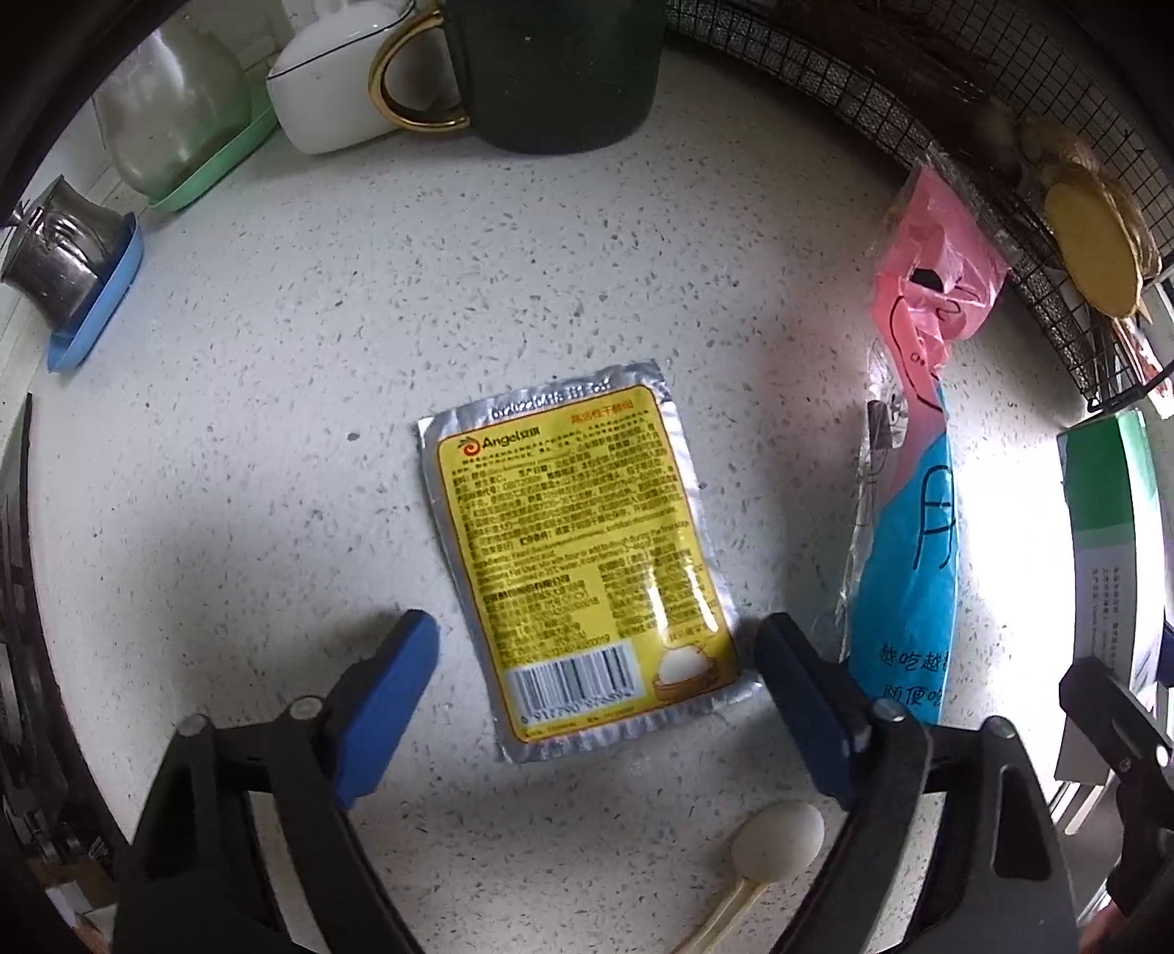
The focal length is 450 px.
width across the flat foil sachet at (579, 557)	6.9 cm.
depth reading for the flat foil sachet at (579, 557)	11.7 cm.
